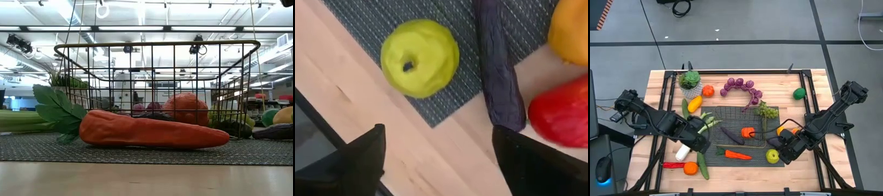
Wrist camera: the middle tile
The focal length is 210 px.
### How much lateral travel brings the tool tip in line with the red pepper at column 582, row 111? Answer in centimetres.
The sideways correction needed to align the end effector with the red pepper at column 582, row 111 is 11.7 cm to the right.

### In this wrist-cam shot, is the green apple at column 419, row 57 on the left or the right side of the fingers?
The lateral correction needed for the green apple at column 419, row 57 is to the left.

### What distance is the red pepper at column 582, row 111 from the camera at? Answer in centimetres.
From where the picture was taken, the red pepper at column 582, row 111 is about 16.0 cm away.

